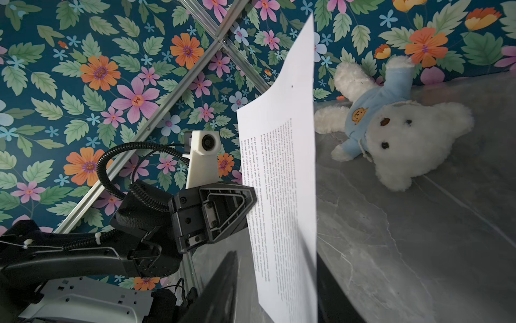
left or right of the gripper, the paper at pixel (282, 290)?
The paper lies to the gripper's right.
I need the approach-axis distance from the fingertips to the teddy bear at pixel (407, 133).
The remaining forward travel before the fingers are even with the teddy bear is 20.4 centimeters.
Estimate how much forward motion is left before the fingertips come level with the paper.
Moving straight along its axis, the tool tip reaches the level of the paper after 2.5 centimeters.
Should the hand be moved left or right to match up with the teddy bear?
From the hand's current position, the teddy bear is to the right.
